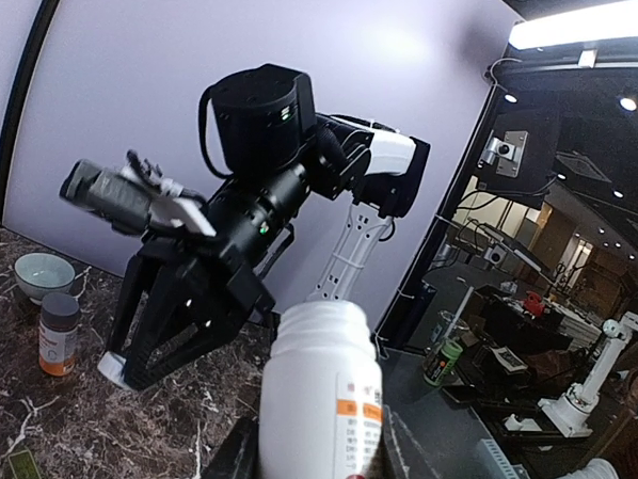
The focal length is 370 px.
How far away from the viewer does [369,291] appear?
0.874 meters

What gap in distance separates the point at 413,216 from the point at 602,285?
183.03 inches

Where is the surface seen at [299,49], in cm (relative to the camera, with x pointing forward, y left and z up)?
(67.4, 3.8, 38.4)

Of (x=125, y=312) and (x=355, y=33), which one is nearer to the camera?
(x=125, y=312)

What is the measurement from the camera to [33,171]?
2.132 feet

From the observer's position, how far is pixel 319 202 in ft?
2.588

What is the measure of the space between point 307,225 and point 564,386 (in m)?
3.368

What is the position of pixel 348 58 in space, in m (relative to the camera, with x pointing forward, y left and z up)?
(0.693, -0.062, 0.374)

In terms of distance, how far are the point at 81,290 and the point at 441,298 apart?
838 millimetres

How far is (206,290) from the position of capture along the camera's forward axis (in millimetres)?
218

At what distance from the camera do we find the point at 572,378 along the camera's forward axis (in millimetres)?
2871

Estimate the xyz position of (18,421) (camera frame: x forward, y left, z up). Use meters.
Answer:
(0.289, 0.349, -0.215)

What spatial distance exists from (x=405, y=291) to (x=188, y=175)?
56.8 centimetres

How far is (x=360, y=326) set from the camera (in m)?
0.096

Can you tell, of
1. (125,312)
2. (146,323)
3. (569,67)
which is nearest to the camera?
(146,323)

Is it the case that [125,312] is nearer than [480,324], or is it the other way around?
[125,312]

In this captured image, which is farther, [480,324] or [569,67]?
[480,324]

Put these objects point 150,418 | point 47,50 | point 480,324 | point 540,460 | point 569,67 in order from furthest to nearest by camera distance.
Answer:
point 480,324 > point 540,460 > point 47,50 > point 569,67 > point 150,418

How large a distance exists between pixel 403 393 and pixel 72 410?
634 mm

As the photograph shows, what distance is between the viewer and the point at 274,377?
0.085m

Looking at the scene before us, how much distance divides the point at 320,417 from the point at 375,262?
0.787 m

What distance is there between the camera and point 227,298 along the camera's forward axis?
22.9cm

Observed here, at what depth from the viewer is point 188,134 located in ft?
2.272
